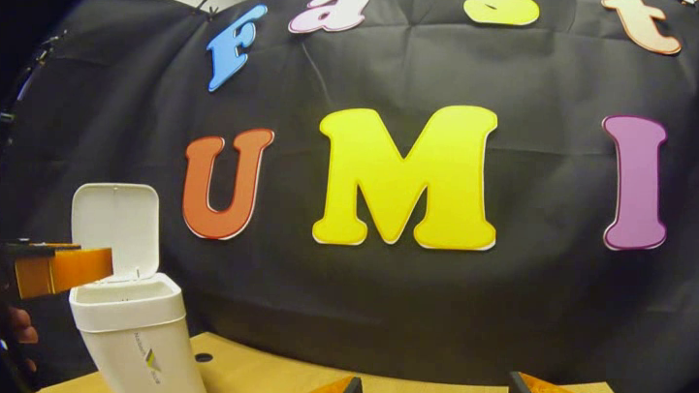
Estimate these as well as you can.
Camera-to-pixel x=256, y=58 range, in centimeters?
81.4
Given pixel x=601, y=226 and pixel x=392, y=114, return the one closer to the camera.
pixel x=601, y=226
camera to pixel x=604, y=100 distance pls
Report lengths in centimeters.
44.2
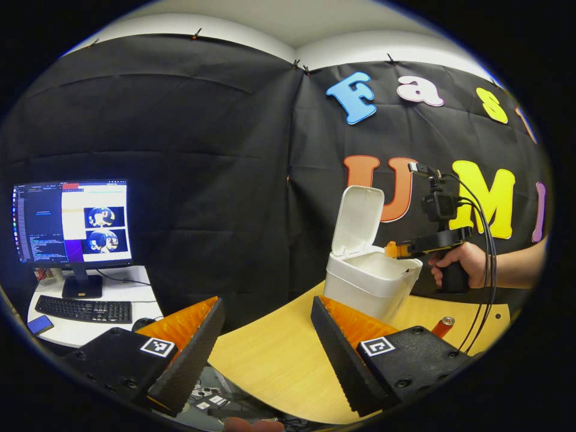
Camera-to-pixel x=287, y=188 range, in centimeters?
91.2
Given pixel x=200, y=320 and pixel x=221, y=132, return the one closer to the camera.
pixel x=200, y=320
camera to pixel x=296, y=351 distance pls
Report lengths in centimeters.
38.8
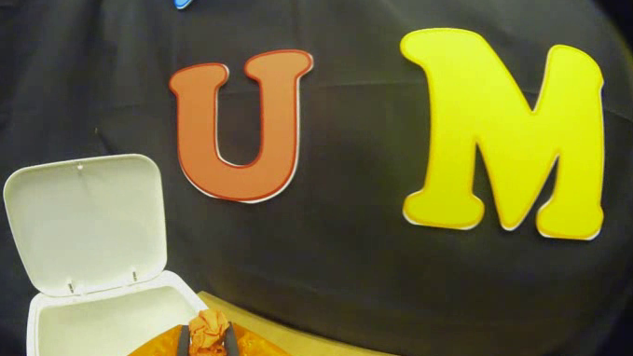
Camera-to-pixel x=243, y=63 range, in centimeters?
49.9
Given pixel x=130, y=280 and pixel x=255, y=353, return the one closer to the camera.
pixel x=255, y=353
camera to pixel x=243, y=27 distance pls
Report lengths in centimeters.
48.7
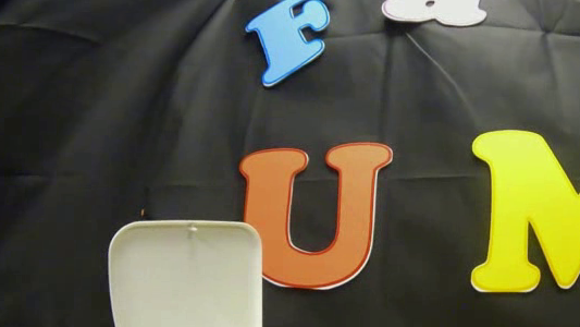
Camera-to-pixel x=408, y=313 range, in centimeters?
48.7
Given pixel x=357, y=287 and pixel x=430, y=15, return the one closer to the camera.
pixel x=357, y=287
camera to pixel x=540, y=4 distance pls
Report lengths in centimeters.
54.7
